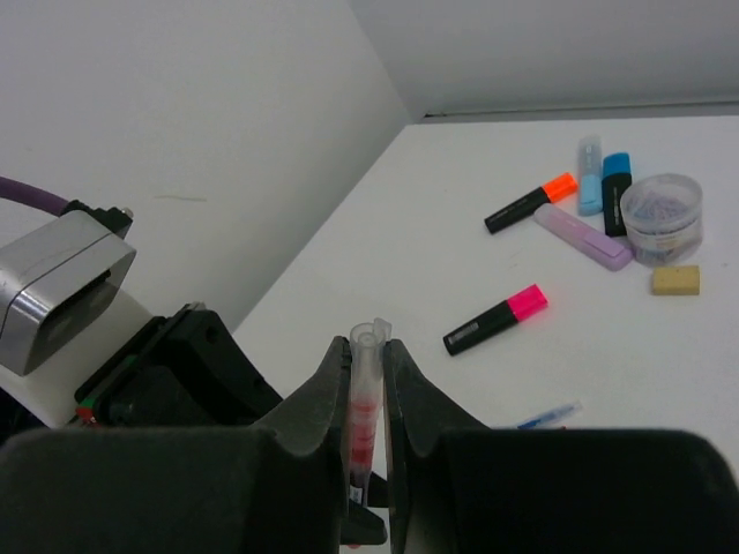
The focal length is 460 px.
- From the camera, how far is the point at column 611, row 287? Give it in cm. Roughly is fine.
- 40 cm
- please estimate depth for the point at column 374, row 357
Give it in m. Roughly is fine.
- 0.14 m
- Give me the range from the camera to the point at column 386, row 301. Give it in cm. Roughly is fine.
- 55 cm
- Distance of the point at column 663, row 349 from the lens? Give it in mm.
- 348 mm
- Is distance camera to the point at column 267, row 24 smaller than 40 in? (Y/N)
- Y
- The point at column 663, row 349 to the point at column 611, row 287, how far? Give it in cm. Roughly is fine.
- 7 cm
